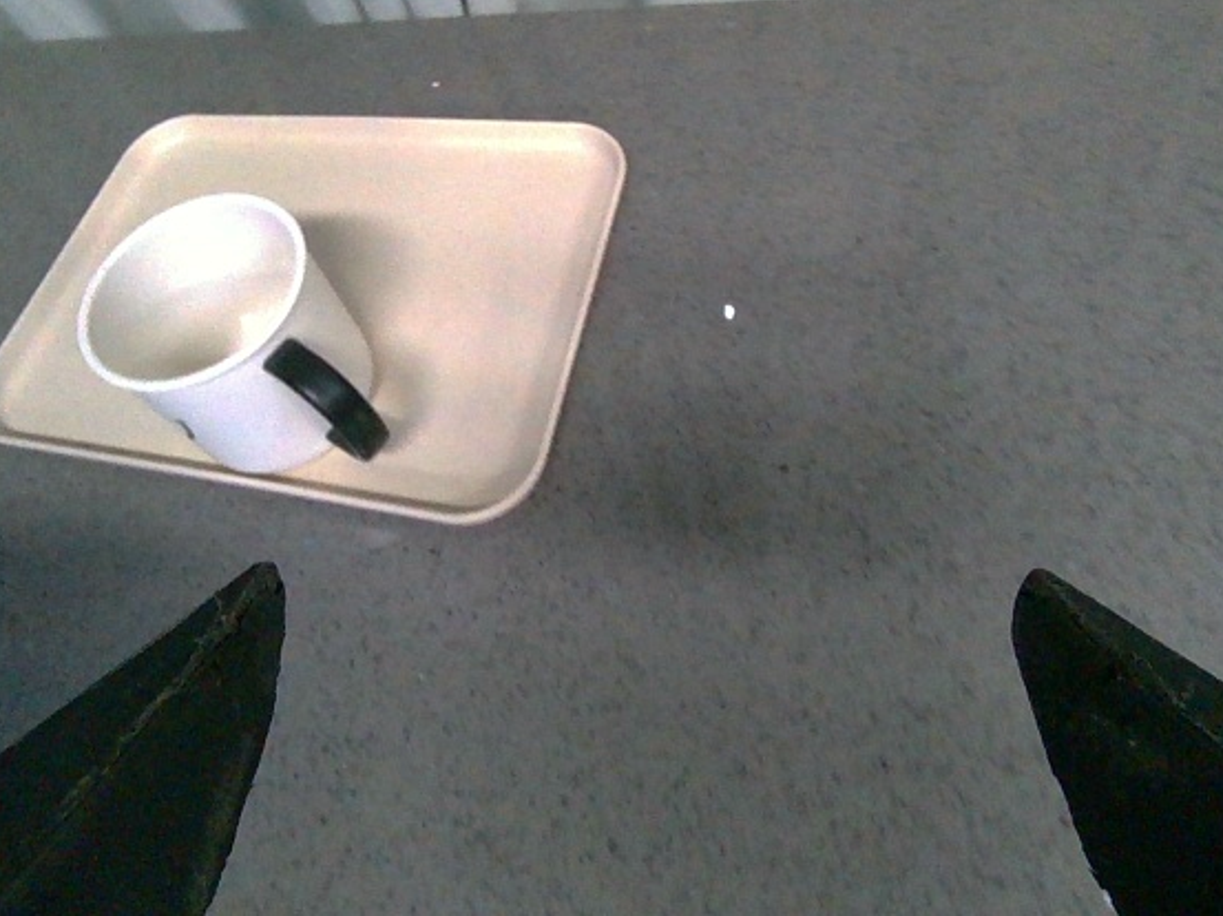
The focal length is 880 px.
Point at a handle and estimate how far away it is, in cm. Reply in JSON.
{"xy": [359, 430], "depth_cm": 34.3}
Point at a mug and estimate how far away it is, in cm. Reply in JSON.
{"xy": [211, 317], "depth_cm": 38.9}
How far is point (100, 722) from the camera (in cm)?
7.1
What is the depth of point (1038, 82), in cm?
43.6
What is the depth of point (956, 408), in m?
0.350
